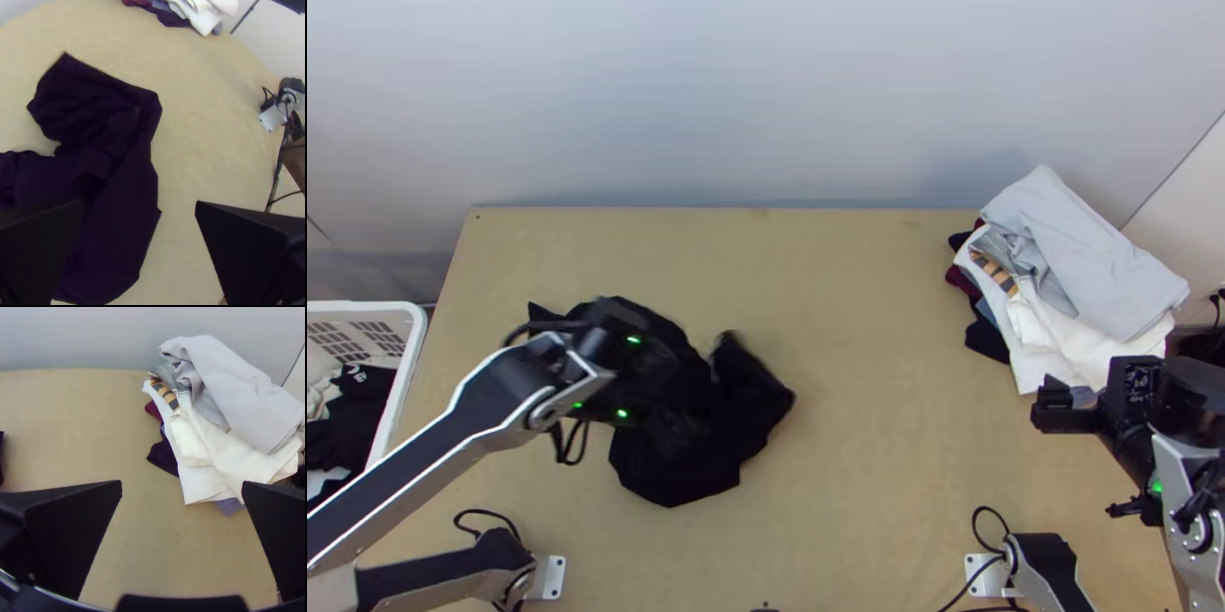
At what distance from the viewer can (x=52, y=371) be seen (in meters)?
0.545

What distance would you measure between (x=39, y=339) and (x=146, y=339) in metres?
0.386

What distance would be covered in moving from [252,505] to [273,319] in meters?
0.648

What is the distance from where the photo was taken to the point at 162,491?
375 millimetres

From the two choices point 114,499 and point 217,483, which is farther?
point 217,483

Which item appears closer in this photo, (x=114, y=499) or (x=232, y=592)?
(x=114, y=499)

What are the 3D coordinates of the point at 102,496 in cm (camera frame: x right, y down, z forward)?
(-2.4, 1.8, 9.0)

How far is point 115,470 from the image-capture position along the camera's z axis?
15.43 inches

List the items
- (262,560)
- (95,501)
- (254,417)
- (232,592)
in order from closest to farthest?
1. (95,501)
2. (254,417)
3. (232,592)
4. (262,560)

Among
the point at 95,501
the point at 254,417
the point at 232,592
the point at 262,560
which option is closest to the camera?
the point at 95,501

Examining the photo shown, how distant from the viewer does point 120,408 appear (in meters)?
0.477

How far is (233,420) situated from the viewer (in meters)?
0.257

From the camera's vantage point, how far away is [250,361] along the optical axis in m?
0.563

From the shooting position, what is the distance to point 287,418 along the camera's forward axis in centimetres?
24.1

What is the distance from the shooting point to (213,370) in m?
0.275

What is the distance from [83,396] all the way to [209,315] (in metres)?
0.435

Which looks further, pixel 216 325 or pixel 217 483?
pixel 216 325

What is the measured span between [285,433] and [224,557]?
0.245 m

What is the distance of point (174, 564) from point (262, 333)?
69.4 cm

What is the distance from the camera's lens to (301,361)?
0.509 meters

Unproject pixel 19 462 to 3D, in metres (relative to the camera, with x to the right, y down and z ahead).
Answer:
(-0.318, 0.018, 0.380)

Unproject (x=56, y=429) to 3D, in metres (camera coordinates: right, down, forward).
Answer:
(-0.238, -0.066, 0.433)

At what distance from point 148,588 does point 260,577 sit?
0.214 m
